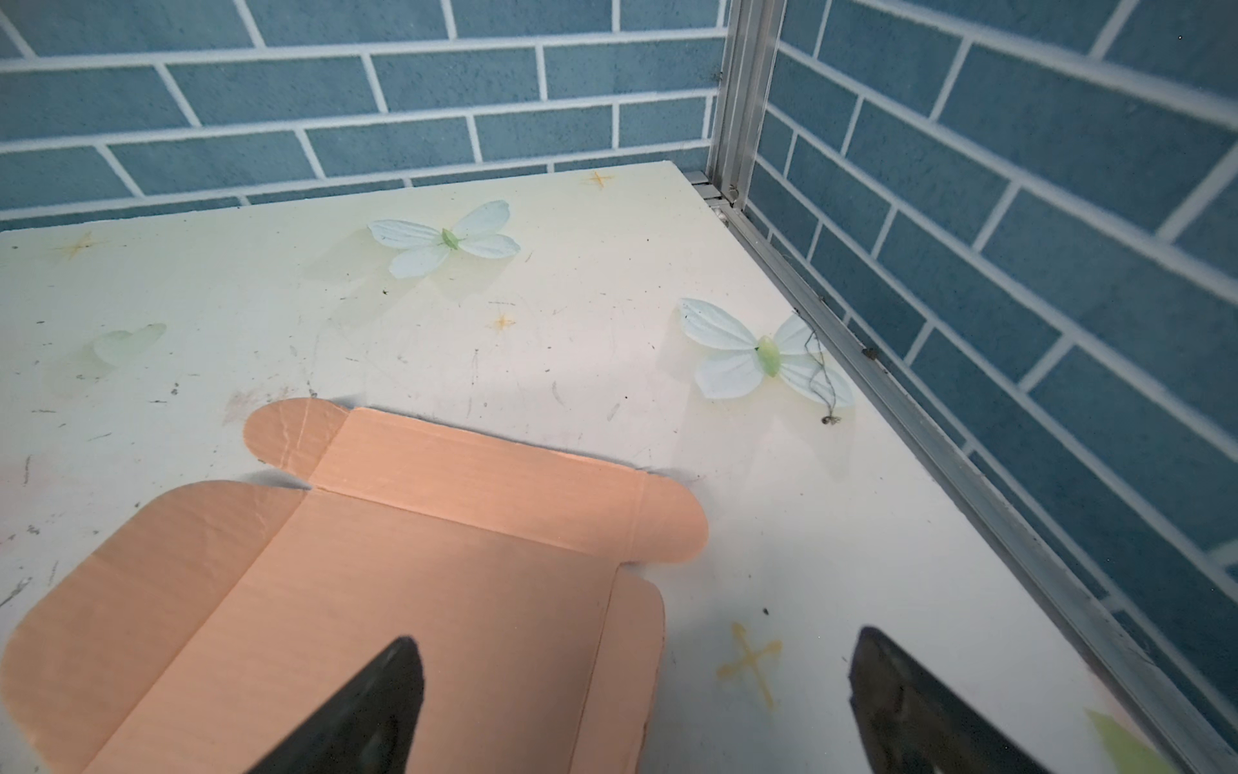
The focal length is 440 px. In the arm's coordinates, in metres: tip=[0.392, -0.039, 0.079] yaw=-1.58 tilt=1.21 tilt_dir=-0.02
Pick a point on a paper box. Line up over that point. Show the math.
Paper box: pixel (414, 556)
Where the gripper would land: (623, 718)
Error right in the image ≈ -0.085 m
Error up in the image ≈ 0.052 m
Image right, in the arm's axes = (cos(yaw), sin(yaw)) = (cos(-1.58), sin(-1.58)) = (-0.009, -1.000)
Image up, in the arm's axes = (-sin(yaw), cos(yaw)) = (1.000, -0.009)
Move = error right * image right + error up * image up = -0.085 * (-0.009, -1.000) + 0.052 * (1.000, -0.009) = (0.053, 0.085) m
Goal = tip + move = (0.392, -0.039) + (0.053, 0.085) = (0.445, 0.046) m
Length of the move = sqrt(0.053^2 + 0.085^2) = 0.100 m
Lined up already (within 0.02 m)? 0.100 >= 0.02, so no
